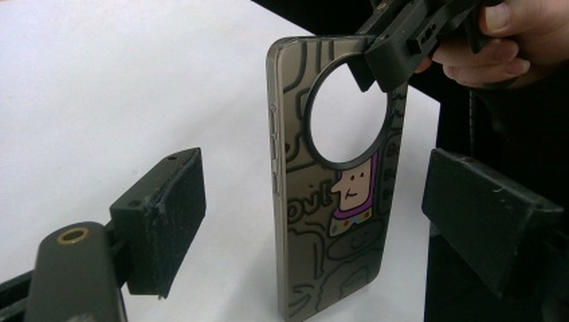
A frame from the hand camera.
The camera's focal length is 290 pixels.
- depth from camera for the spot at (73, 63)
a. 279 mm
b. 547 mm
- a. 279 mm
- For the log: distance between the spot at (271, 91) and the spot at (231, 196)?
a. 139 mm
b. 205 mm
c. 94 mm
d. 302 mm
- a. 139 mm
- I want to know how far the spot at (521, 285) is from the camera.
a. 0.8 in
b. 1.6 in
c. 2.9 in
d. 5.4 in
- c. 2.9 in
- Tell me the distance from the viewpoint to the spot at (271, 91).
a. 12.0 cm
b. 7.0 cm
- a. 12.0 cm
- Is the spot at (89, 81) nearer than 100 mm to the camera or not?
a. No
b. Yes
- a. No
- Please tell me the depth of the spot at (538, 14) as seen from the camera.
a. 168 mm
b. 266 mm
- a. 168 mm
